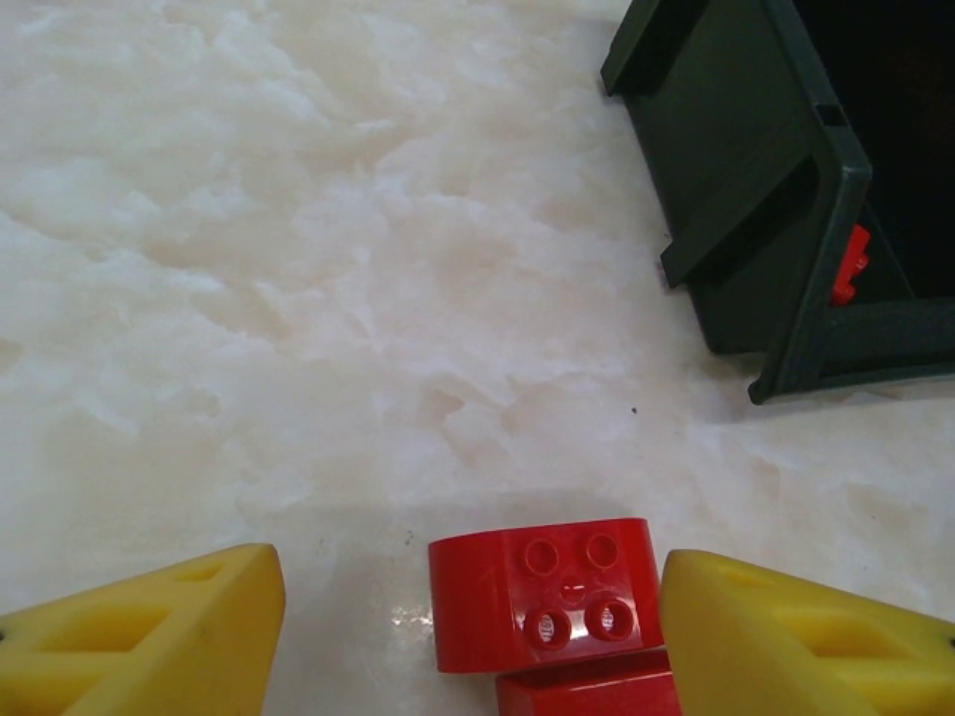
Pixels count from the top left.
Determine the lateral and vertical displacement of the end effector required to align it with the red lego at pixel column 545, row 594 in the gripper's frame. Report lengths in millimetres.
The sideways and vertical offset from the gripper's axis to the red lego at pixel column 545, row 594 is 18 millimetres right and 40 millimetres down.

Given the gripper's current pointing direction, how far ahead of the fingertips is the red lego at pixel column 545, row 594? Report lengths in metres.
0.033 metres more.

